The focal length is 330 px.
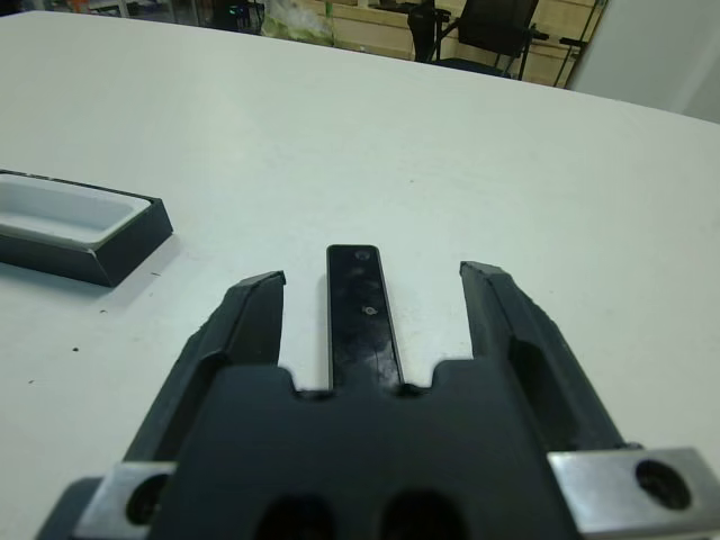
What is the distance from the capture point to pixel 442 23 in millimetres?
1997

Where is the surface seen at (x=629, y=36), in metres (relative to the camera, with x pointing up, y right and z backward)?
(1.449, 1.481, -1.853)

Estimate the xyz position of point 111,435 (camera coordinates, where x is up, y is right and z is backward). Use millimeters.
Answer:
(-50, -89, -112)

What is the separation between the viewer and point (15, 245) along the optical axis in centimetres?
15.1

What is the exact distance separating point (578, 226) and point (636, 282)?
0.058 m

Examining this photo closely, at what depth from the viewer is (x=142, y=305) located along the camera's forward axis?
0.502 feet

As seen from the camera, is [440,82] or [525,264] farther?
[440,82]

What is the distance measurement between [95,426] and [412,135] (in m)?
0.325

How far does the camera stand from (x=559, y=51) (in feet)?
7.335

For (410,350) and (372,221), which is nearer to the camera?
(410,350)

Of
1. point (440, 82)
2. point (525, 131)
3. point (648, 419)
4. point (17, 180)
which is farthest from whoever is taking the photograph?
point (440, 82)

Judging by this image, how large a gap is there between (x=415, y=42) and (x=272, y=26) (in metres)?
0.957

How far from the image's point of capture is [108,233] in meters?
0.152

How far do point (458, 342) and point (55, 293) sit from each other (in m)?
0.189

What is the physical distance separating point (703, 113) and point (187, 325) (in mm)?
2467

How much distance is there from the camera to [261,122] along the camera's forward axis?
318mm

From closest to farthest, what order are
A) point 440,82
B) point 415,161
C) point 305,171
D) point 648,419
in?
point 648,419
point 305,171
point 415,161
point 440,82

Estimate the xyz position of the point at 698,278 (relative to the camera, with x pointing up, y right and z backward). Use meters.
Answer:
(0.007, 0.212, -0.213)

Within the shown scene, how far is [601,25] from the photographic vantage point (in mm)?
1993

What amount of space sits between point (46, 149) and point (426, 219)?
0.290 meters

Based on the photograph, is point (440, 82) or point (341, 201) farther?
point (440, 82)

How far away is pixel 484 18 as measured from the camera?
199.8cm

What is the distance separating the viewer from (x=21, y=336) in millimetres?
135
